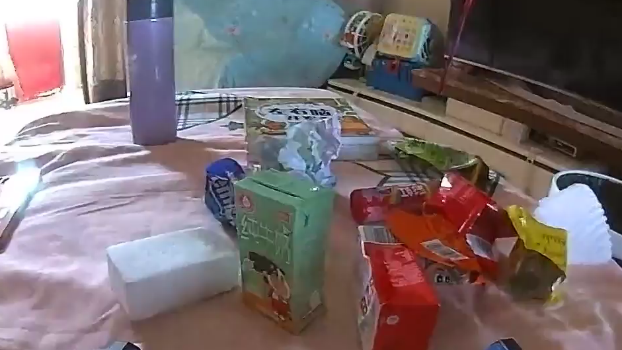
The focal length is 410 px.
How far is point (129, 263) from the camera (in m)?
0.26
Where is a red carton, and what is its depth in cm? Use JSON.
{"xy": [400, 304], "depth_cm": 22.1}
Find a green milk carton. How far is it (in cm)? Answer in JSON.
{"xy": [282, 214], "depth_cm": 23.3}
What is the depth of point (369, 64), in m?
1.74
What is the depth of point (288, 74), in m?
1.76
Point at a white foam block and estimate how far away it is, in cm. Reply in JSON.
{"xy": [161, 274], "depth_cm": 26.4}
